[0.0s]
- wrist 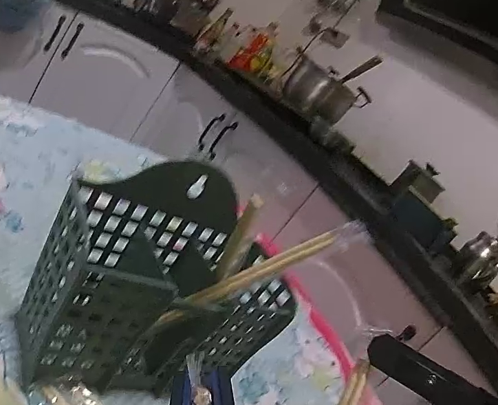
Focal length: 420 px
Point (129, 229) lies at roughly 288 mm from the camera.
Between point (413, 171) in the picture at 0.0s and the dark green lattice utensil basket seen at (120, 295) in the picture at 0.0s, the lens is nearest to the dark green lattice utensil basket seen at (120, 295) in the picture at 0.0s.
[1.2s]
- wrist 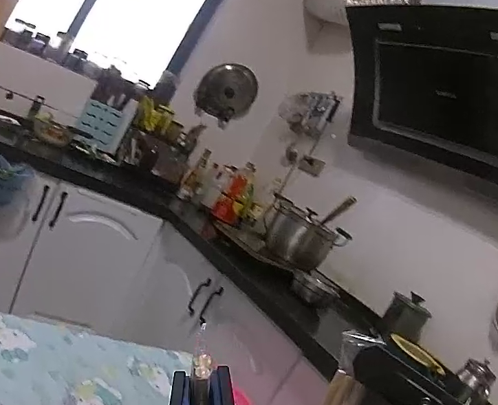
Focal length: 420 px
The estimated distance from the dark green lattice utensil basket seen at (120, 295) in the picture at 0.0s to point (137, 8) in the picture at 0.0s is 1759 mm.
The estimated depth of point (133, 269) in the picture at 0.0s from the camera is 276 mm.
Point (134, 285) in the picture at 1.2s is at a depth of 1500 mm.
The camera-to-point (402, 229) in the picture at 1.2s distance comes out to 1427 mm.
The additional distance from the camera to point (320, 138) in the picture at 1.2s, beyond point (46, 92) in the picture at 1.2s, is 281 mm.
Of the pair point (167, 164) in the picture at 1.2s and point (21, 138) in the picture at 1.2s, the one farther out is point (167, 164) in the picture at 1.2s.
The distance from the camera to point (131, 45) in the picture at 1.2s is 1881 mm.
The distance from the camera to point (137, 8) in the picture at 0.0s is 1676 mm.
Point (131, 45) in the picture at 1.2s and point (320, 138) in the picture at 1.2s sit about 974 mm from each other.
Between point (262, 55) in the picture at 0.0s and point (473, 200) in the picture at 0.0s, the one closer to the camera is point (473, 200) in the picture at 0.0s.
